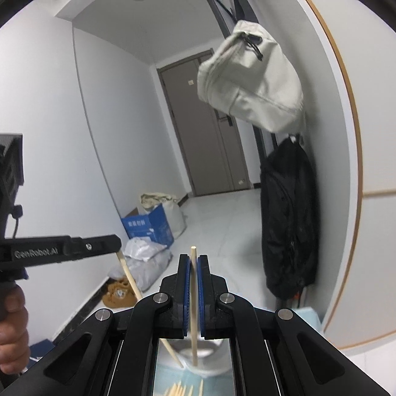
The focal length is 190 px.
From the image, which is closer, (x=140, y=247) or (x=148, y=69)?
(x=140, y=247)

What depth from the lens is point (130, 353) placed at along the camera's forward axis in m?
0.042

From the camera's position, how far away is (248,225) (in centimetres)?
163.4

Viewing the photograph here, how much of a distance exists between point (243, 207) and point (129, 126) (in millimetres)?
1491

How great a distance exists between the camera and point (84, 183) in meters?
1.176

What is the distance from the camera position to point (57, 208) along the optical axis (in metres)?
0.938

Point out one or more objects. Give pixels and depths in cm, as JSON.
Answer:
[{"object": "holder", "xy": [203, 350], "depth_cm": 21.3}]

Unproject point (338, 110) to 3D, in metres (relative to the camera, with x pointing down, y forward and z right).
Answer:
(-0.128, 0.188, 0.197)

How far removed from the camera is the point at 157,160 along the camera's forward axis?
2.195 meters

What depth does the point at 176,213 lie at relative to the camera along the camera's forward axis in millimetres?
1722

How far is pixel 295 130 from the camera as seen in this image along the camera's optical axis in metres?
0.321

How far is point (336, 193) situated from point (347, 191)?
5.1 centimetres

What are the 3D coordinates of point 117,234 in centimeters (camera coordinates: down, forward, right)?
(28.5, 140.0, -64.9)

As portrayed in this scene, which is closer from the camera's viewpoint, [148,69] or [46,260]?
[46,260]

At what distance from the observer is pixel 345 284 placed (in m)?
0.258

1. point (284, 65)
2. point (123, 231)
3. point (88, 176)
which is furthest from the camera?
point (123, 231)

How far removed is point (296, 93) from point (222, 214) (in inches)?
70.15

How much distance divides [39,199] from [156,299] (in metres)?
1.187
